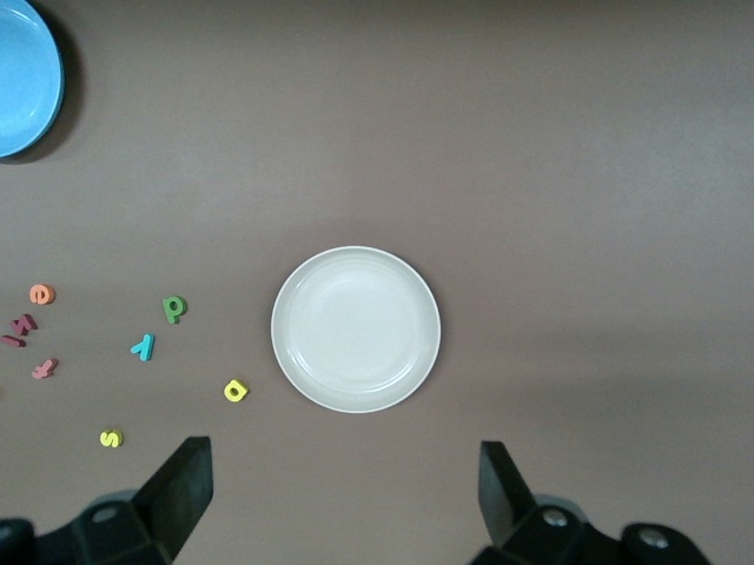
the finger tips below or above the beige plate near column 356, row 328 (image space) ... Below.
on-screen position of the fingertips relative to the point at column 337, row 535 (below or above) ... Above.
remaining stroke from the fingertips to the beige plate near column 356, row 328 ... 38.6 cm.
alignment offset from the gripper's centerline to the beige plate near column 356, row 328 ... Left: 1.4 cm and down: 3.9 cm.
